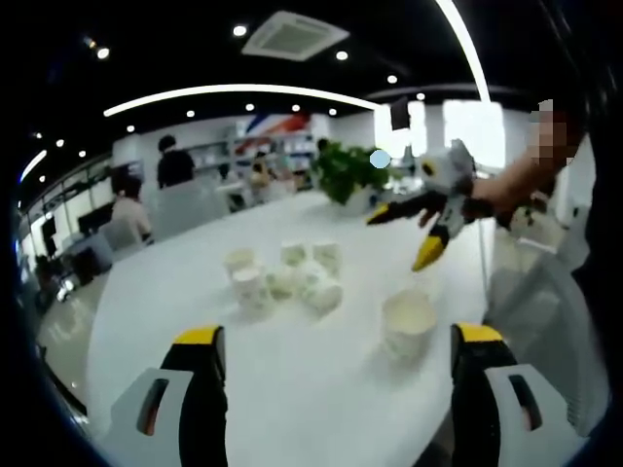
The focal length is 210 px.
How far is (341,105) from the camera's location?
5.368 meters

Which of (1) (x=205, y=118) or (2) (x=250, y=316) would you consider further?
(1) (x=205, y=118)

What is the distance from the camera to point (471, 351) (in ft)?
0.210

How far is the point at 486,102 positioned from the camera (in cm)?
315.0

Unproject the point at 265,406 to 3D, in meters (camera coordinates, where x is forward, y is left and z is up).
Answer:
(0.185, 0.084, -0.207)

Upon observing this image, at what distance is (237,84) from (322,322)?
3.959m

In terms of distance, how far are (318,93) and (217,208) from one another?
3.977m

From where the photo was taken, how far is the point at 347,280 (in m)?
0.436

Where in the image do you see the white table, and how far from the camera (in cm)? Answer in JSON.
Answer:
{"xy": [195, 321], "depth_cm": 32.3}

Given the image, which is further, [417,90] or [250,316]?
[417,90]

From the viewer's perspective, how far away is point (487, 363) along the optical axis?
54mm

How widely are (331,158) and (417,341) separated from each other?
0.691 m

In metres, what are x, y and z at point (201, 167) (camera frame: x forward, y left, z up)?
(3.845, 2.996, 1.636)

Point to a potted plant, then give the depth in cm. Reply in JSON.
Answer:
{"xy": [347, 176], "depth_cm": 74.9}

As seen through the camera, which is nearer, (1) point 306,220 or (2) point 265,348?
(2) point 265,348

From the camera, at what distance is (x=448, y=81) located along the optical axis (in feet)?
9.642

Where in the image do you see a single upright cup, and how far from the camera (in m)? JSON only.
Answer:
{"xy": [408, 326], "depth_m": 0.200}

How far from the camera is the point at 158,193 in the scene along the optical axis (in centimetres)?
78.1

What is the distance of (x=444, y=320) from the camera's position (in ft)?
0.967

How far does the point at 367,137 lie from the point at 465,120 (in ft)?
9.249
